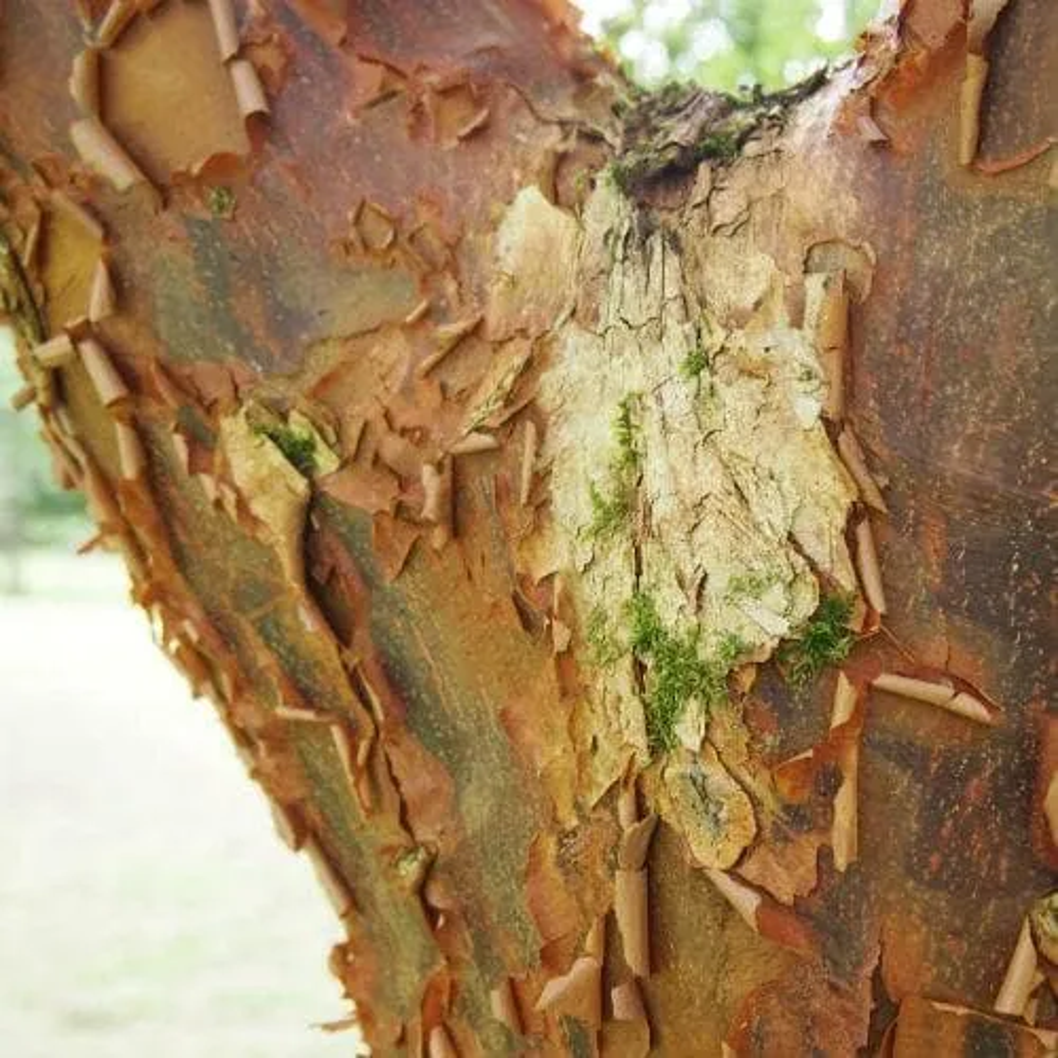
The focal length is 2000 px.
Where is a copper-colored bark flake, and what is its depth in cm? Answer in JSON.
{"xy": [849, 781], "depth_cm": 56.4}
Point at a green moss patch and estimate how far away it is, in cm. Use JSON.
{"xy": [819, 642], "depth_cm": 56.5}
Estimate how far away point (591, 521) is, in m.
0.593
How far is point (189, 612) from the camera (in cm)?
66.2
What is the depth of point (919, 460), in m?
0.558
